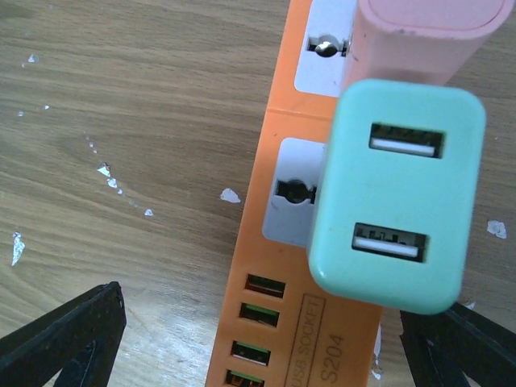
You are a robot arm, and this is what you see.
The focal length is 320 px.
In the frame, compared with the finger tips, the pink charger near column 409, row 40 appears higher.
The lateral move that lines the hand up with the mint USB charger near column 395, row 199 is 2.3 cm right.
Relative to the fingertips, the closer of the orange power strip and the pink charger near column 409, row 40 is the orange power strip.
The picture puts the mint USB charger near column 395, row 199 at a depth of 5.4 cm.
